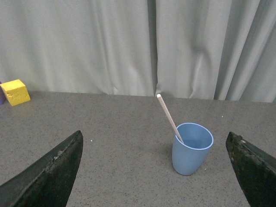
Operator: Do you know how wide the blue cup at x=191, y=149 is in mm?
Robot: 71
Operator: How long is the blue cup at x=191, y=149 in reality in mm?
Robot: 119
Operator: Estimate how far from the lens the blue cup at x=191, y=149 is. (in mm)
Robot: 325
